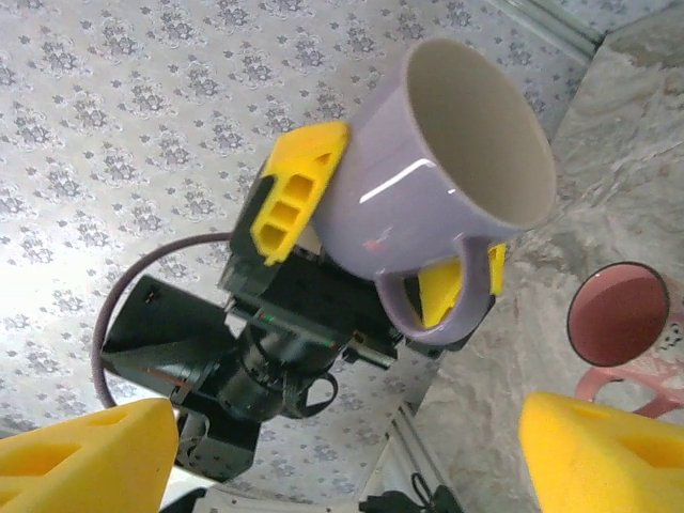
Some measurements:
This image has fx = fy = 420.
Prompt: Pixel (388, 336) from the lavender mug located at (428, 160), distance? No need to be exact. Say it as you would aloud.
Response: four inches

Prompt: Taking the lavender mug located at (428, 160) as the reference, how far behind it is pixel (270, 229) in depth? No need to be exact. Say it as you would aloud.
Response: two inches

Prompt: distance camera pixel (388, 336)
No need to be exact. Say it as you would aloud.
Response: nine inches

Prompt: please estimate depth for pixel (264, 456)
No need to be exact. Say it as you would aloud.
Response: thirty-one inches

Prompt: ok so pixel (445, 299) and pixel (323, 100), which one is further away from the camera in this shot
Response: pixel (323, 100)

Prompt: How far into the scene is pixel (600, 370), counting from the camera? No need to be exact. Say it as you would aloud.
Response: thirteen inches

